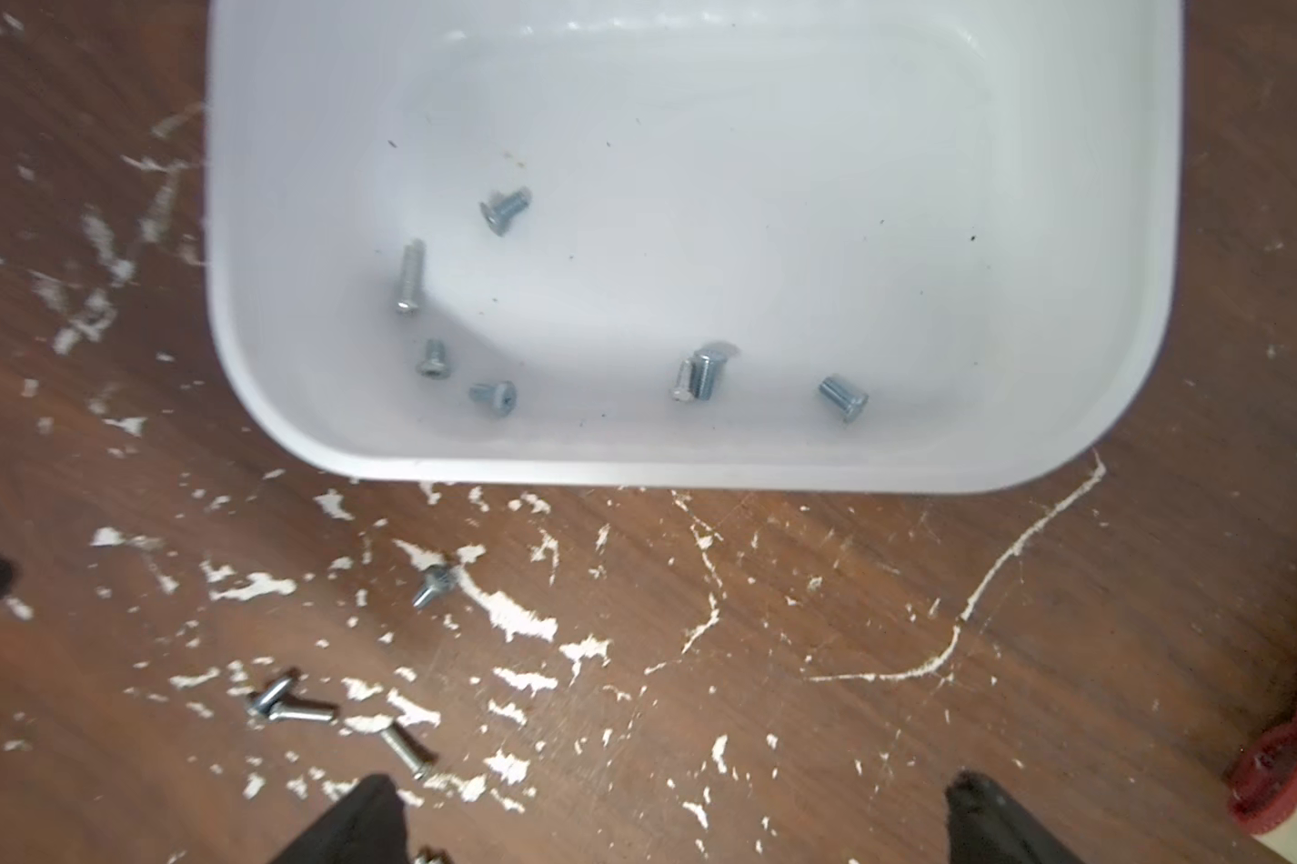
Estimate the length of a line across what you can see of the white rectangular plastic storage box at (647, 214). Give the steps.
Actual size ≈ 24.1 cm
Edges: (207, 214), (1175, 214)
Apparent size = 1175 - 207 = 968 px
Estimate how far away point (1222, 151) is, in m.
0.199
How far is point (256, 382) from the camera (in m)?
0.165
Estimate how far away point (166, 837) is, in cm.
24.2
